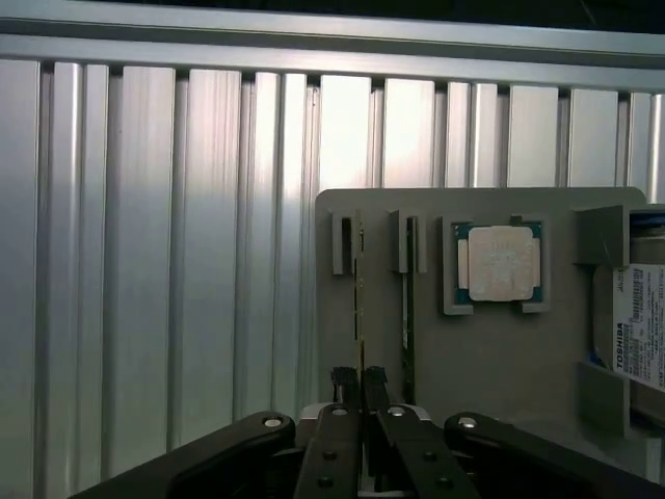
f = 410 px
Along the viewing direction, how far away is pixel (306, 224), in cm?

24.9 cm.

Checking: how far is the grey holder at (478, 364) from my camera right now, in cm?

24.6 cm.

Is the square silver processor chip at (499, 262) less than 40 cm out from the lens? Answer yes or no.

Yes.

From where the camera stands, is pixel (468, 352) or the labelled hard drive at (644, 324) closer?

The labelled hard drive at (644, 324).

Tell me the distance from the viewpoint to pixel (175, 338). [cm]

24.5 cm.

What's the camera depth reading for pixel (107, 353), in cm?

24.3 cm.

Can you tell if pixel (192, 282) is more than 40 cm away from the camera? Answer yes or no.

No.

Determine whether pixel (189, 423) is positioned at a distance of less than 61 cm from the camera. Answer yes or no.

Yes.

